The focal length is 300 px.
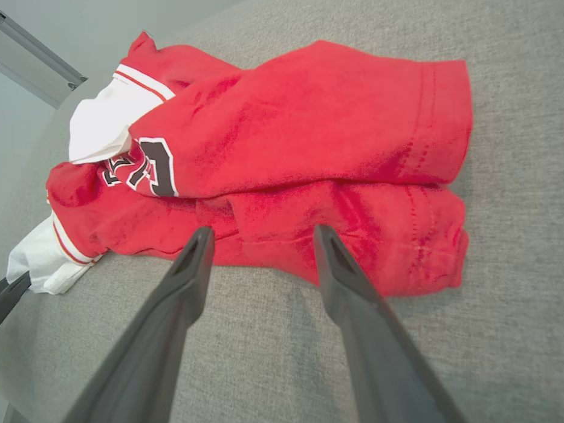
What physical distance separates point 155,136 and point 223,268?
0.092m

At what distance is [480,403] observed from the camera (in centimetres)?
11.4

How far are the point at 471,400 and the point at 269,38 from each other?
280mm

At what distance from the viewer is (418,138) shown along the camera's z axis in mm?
107

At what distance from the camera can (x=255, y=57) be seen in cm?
25.6

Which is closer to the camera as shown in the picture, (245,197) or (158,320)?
(158,320)

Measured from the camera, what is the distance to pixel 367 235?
11.4 centimetres

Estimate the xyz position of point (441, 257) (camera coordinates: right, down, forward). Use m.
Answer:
(0.054, 0.016, 0.107)

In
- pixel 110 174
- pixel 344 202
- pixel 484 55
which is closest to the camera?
pixel 344 202

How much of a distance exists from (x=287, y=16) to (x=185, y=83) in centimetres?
11.3

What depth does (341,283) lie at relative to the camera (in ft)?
0.268

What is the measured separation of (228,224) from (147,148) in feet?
0.233

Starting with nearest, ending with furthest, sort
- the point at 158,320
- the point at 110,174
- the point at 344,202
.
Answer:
1. the point at 158,320
2. the point at 344,202
3. the point at 110,174

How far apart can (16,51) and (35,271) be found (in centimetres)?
91.4

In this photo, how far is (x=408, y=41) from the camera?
0.190m

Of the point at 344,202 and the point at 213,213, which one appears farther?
the point at 213,213

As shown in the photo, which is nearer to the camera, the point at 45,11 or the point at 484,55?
the point at 484,55

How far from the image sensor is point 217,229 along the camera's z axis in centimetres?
17.7

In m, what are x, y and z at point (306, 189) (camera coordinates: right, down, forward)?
(0.010, -0.009, 0.125)

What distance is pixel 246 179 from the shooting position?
0.464ft

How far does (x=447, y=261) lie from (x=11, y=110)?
3.502ft

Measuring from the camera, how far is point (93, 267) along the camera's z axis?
245mm

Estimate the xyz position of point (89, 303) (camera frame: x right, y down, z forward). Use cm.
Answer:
(-16.0, 7.7, 23.3)
